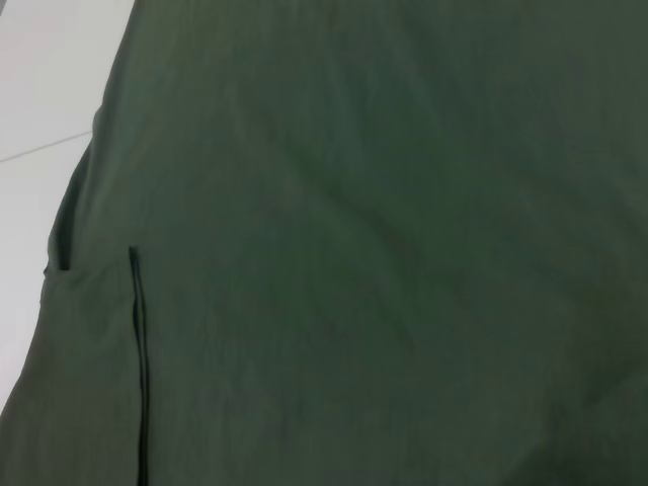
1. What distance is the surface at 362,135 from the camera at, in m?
Maybe 0.361 meters.
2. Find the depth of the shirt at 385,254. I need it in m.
Maybe 0.319 meters.
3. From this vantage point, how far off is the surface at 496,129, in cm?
30.8 centimeters from the camera.
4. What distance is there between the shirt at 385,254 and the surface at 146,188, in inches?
Around 9.3 inches.
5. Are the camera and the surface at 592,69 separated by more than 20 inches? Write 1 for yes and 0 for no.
0
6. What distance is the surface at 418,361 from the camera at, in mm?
I'd say 284 millimeters.
